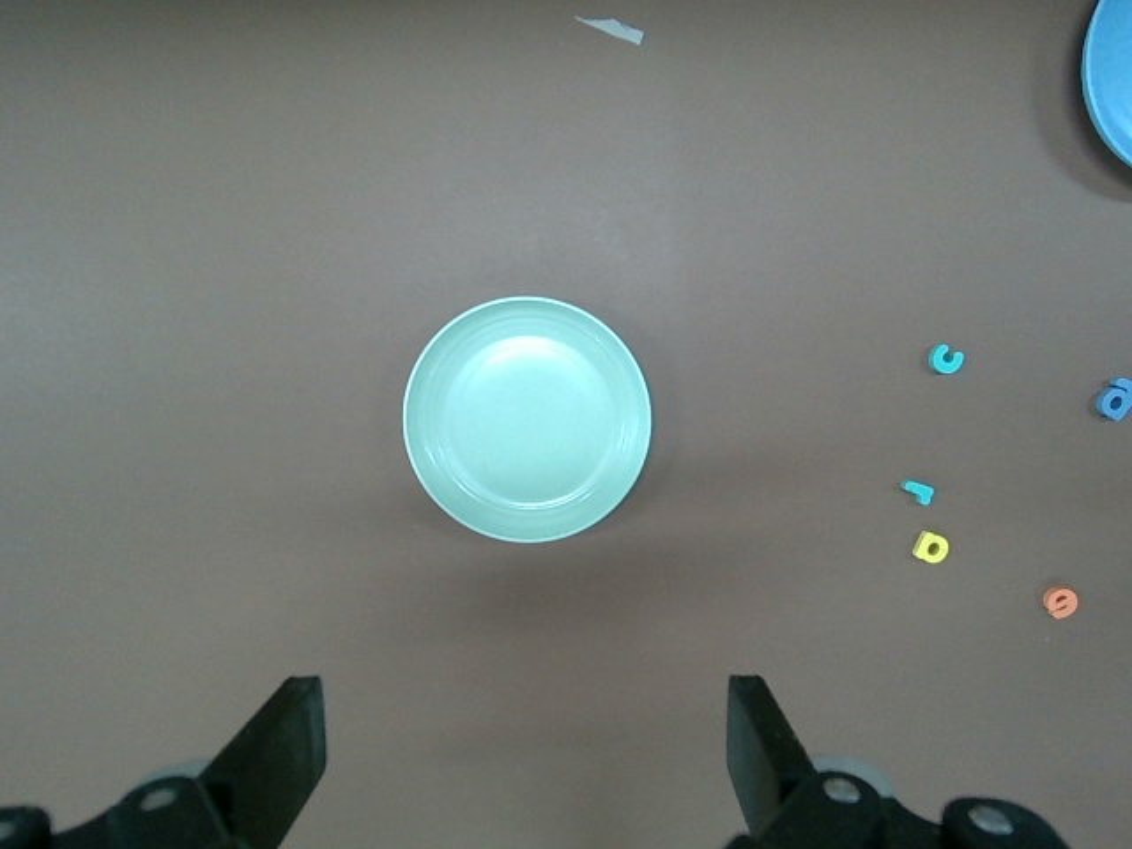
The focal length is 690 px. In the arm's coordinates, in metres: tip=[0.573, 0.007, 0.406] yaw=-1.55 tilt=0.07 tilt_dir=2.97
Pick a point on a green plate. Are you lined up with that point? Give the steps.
Green plate: at (527, 414)
Spot straight below the gripper: (565, 430)
Offset right in the image ≈ -0.031 m
Offset up in the image ≈ 0.014 m
Image right, in the arm's axes = (cos(yaw), sin(yaw)) = (cos(-1.55), sin(-1.55)) = (0.021, -1.000)
Image up, in the arm's axes = (-sin(yaw), cos(yaw)) = (1.000, 0.021)
Move = offset right × image right + offset up × image up = -0.031 × (0.021, -1.000) + 0.014 × (1.000, 0.021) = (0.013, 0.031) m
New position = tip + move = (0.573, 0.007) + (0.013, 0.031) = (0.586, 0.038) m
Length of the move = √(0.013² + 0.031²) = 0.034 m
Lined up (within 0.02 m)? 0.034 ≥ 0.02, so no
